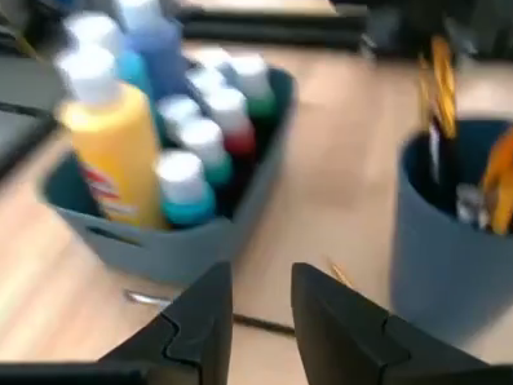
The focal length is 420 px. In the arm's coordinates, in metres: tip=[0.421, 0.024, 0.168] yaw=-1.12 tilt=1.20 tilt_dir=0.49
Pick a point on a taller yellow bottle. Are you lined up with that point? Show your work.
Taller yellow bottle: at (113, 150)
Where the gripper would land if lowered vertically: below the picture
Gap right in the picture ≈ -0.078 m
Gap up in the picture ≈ 0.129 m
Picture right, in the arm's axes = (cos(yaw), sin(yaw)) = (cos(-1.12), sin(-1.12)) = (0.436, -0.900)
Picture up, in the arm's axes = (-sin(yaw), cos(yaw)) = (0.900, 0.436)
Move = gap right · picture right + gap up · picture up = -0.078 · (0.436, -0.900) + 0.129 · (0.900, 0.436) = (0.082, 0.126) m
Goal = tip + move = (0.421, 0.024) + (0.082, 0.126) = (0.503, 0.150) m
Length of the move = √(0.082² + 0.126²) = 0.150 m
Lined up (within 0.02 m)? 0.150 ≥ 0.02, so no
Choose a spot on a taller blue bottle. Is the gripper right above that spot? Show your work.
Taller blue bottle: at (147, 40)
Where the gripper would land if lowered vertically: below the picture
Gap right in the picture ≈ -0.066 m
Gap up in the picture ≈ 0.229 m
Picture right, in the arm's axes = (cos(yaw), sin(yaw)) = (cos(-1.12), sin(-1.12)) = (0.436, -0.900)
Picture up, in the arm's axes = (-sin(yaw), cos(yaw)) = (0.900, 0.436)
Move = gap right · picture right + gap up · picture up = -0.066 · (0.436, -0.900) + 0.229 · (0.900, 0.436) = (0.177, 0.159) m
Goal = tip + move = (0.421, 0.024) + (0.177, 0.159) = (0.598, 0.183) m
Length of the move = √(0.177² + 0.159²) = 0.238 m
Lined up (within 0.02 m)? 0.238 ≥ 0.02, so no
